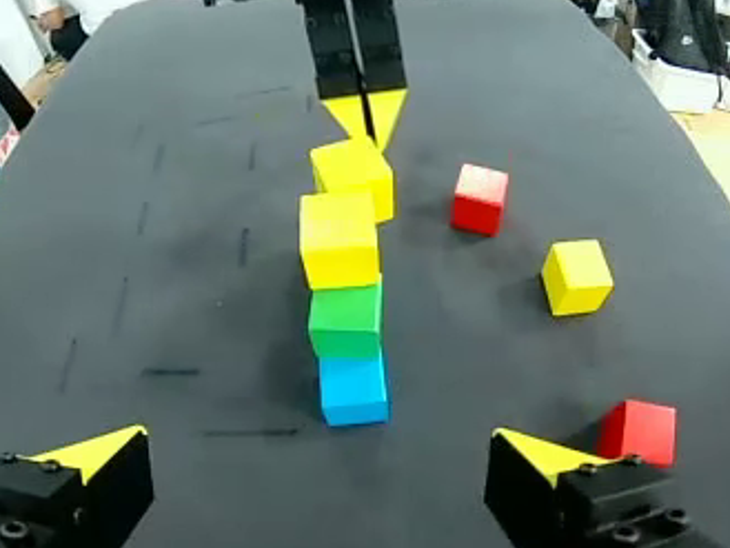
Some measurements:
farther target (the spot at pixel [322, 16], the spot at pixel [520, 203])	the spot at pixel [520, 203]
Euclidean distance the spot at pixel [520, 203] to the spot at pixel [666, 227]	4.5 inches
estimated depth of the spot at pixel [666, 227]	11.2 inches
